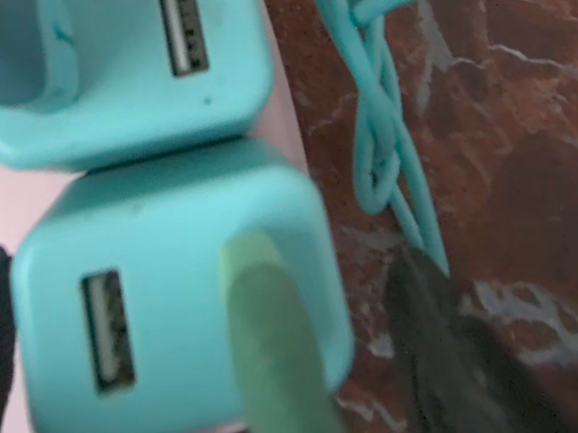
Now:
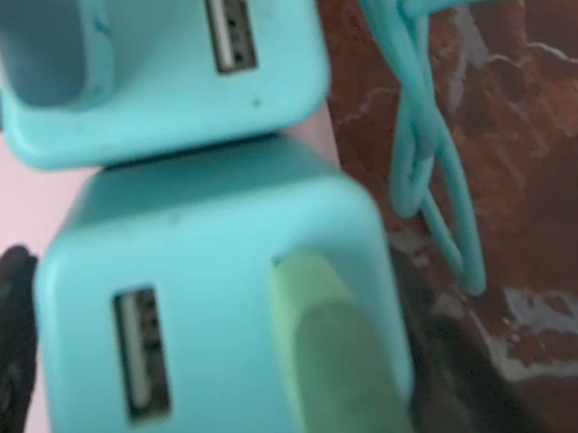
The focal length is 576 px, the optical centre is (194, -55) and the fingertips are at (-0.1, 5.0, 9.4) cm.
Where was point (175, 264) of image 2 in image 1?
[137, 249]
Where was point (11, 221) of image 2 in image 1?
out of view
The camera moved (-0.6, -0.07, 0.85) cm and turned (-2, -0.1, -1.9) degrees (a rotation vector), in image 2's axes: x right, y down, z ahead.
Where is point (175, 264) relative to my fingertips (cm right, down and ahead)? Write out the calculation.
Same point in image 1: (137, 249)
Lens distortion: small
Without the rotation = (137, 249) rotated by (2, 0.1, 1.9) degrees = (129, 222)
Disparity in x = 129 − 175 = -46 px
Pixels from centre = 129 − 194 = -65 px
Depth = (focal length × move right − pixels from centre × move ahead) ÷ disparity = (576 × (-0.6) − (-65) × 0.85) ÷ (-46) = (-345.6 − (-55.25)) ÷ (-46) = -290.35 ÷ (-46) = 6.3 cm
Right of the camera ≈ -0.2 cm
Down from the camera ≈ 3.3 cm
Offset = (right, down, depth) − fingertips = (-0.2, 3.3, 6.3) − (-0.1, 5.0, 9.4) = (-0.1, -1.7, -3.1) cm
Is that point where the fingertips would close? no
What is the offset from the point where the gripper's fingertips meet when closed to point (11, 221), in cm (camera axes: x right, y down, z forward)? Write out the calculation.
Same point in image 1: out of view, so can't triangulate
Estimated depth ≈ 10.9 cm
Right of the camera ≈ -3.5 cm
Down from the camera ≈ 4.9 cm
Offset = (right, down, depth) − fingertips = (-3.5, 4.9, 10.9) − (-0.1, 5.0, 9.4) = (-3.4, -0.1, 1.5) cm
Is that point where the fingertips would close? maybe
